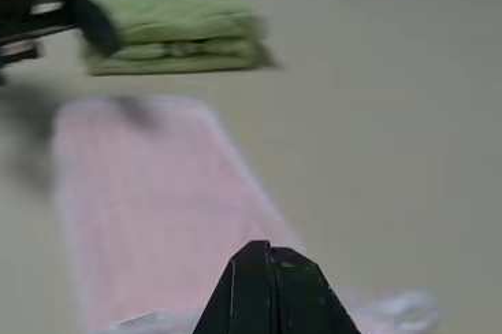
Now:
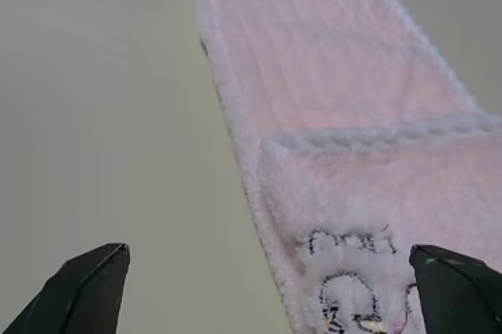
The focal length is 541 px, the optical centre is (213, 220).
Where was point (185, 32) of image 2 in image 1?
[42, 213]
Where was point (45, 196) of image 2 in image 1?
out of view
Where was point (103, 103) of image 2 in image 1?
out of view
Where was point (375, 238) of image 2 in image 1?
out of view
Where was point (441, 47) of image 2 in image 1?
[282, 197]
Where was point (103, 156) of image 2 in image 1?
out of view
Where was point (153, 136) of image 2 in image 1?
out of view
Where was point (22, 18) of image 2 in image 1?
out of view
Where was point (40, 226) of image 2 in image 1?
out of view
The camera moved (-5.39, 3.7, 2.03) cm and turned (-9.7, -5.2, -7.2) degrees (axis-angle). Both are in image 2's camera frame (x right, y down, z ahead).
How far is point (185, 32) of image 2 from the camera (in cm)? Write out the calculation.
Match in image 1: (42, 213)
Lens distortion: small
Without the rotation = (42, 213) rotated by (9.7, 5.2, 7.2) degrees = (100, 103)
Shift in x = 100 - 185 = -85 px
Pixels from centre = 100 - 213 = -113 px
Depth = (focal length * move right - pixels from centre * move ahead) / shift = (541 * (-5.39) - (-113) * 2.03) / (-85) = (-2915.99 - (-229.39)) / (-85) = -2686.6 / (-85) = 31.6 cm
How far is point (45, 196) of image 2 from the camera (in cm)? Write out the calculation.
Match in image 1: out of view, so can't triangulate
Depth ≈ 21.6 cm
